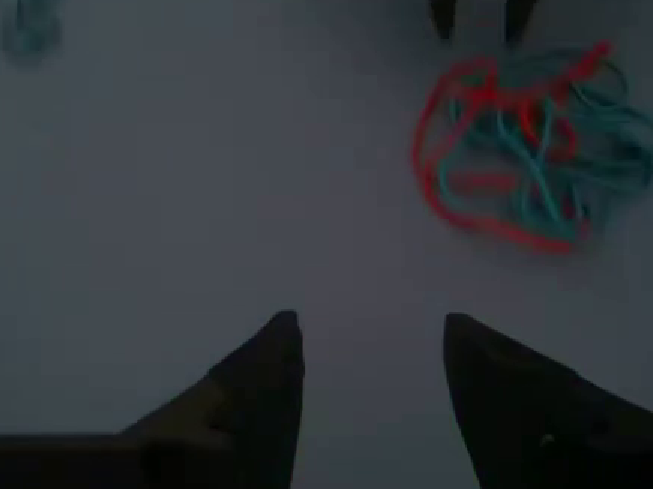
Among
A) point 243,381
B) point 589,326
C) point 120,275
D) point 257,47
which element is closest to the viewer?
point 243,381

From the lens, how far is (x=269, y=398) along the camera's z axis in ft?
0.237

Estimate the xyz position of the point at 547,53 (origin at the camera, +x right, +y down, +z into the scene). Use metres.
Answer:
(0.119, -0.103, 0.261)

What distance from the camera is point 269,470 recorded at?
2.94 inches

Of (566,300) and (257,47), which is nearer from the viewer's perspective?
(566,300)

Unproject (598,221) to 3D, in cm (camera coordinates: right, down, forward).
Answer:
(13.0, -1.1, 23.1)

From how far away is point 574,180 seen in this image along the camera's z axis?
23.7 centimetres

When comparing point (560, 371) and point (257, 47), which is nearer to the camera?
point (560, 371)

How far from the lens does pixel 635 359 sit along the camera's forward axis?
0.691ft

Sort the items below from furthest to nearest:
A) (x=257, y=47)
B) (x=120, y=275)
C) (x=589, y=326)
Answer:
(x=257, y=47) → (x=120, y=275) → (x=589, y=326)

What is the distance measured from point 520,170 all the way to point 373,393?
0.131m

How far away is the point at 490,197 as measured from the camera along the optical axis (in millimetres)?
239

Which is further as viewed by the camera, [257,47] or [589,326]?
[257,47]

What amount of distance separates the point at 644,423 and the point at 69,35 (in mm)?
332

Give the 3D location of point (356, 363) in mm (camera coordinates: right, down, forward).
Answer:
(14, 54, 219)

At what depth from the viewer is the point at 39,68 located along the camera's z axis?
0.928 ft

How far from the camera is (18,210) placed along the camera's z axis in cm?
25.6

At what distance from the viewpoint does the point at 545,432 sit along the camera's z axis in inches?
2.54

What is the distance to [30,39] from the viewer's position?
290 mm

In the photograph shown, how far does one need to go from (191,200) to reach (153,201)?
0.065 ft

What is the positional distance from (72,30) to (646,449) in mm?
337

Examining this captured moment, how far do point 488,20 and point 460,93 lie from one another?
0.166 ft

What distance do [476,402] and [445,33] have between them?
194mm
